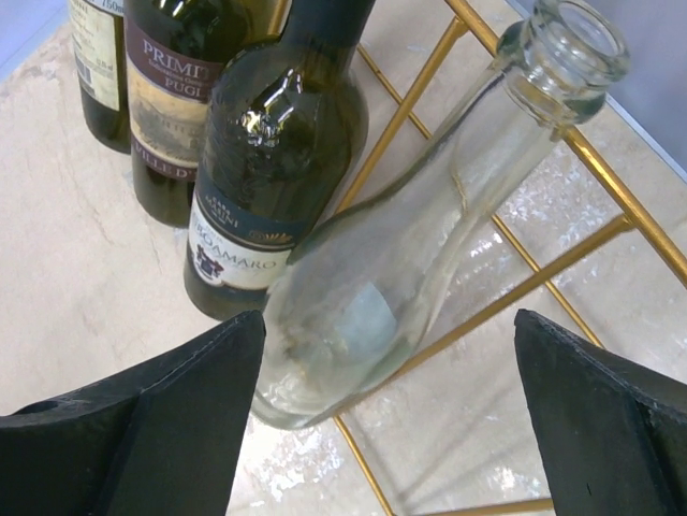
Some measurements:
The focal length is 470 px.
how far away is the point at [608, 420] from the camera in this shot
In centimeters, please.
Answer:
8.1 cm
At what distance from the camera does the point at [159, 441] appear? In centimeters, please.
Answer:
8.6 cm
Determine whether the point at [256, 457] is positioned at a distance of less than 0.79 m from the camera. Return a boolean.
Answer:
true
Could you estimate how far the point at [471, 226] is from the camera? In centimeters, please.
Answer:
16.0 cm
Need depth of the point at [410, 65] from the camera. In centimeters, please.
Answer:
37.5 cm
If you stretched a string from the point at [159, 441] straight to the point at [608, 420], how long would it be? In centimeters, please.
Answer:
8.2 cm
